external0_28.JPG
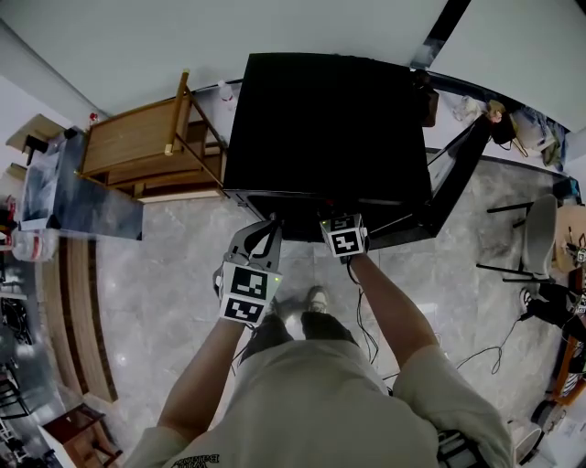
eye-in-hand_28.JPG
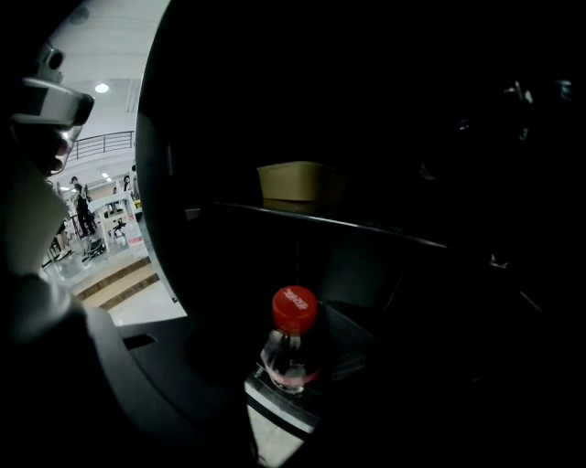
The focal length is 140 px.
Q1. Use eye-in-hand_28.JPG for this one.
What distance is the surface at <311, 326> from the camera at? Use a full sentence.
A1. Seen from the camera, the surface at <311, 326> lies at a depth of 80mm.

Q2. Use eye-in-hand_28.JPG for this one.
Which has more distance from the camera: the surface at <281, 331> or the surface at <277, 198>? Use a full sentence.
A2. From the camera's viewpoint, the farther of the surface at <277, 198> and the surface at <281, 331> is the surface at <277, 198>.

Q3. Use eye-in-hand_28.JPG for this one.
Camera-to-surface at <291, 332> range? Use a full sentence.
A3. The estimated depth of the surface at <291, 332> from the camera is 78mm.

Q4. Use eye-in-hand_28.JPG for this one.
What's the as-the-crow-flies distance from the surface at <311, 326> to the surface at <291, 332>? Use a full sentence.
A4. The segment joining the surface at <311, 326> and the surface at <291, 332> has a length of 13mm.

